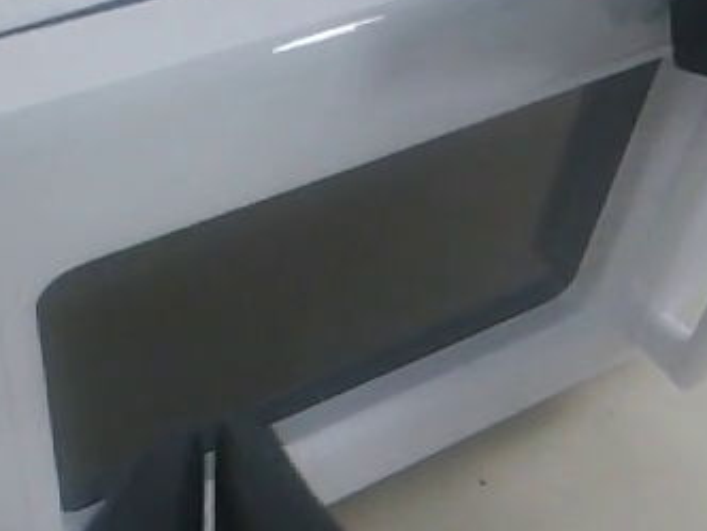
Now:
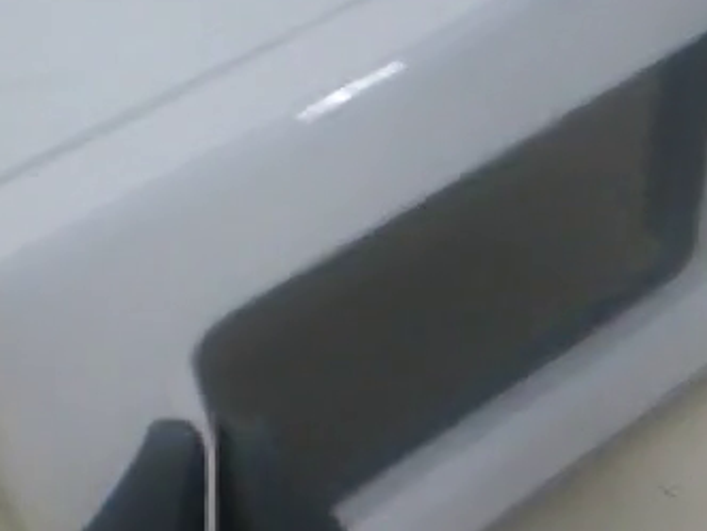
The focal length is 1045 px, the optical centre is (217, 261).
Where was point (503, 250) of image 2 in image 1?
[394, 248]
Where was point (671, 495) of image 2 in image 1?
[507, 517]
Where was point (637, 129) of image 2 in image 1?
[549, 145]
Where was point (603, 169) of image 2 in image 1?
[508, 181]
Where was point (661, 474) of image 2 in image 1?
[500, 495]
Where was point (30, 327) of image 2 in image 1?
out of view
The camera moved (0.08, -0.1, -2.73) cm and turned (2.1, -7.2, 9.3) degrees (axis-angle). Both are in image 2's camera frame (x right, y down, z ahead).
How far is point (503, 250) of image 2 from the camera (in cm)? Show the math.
In image 1: (394, 248)
Lens distortion: small
Without the rotation = (394, 248) rotated by (-2.1, 7.2, -9.3) degrees = (531, 246)
Shift in x = 531 - 503 = 28 px
Pixels from centre = 531 - 217 = 314 px
Depth = (focal length × move right - pixels from centre × move ahead) / shift = (1045 × 0.08 - 314 × (-2.73)) / 28 = (83.6 - (-857.22)) / 28 = 940.82 / 28 = 33.6 cm
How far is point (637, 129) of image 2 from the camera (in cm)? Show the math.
In image 1: (549, 145)
Lens distortion: small
Without the rotation = (549, 145) rotated by (-2.1, 7.2, -9.3) degrees = (676, 114)
Shift in x = 676 - 637 = 39 px
Pixels from centre = 676 - 217 = 459 px
Depth = (focal length × move right - pixels from centre × move ahead) / shift = (1045 × 0.08 - 459 × (-2.73)) / 39 = (83.6 - (-1253.07)) / 39 = 1336.67 / 39 = 34.3 cm
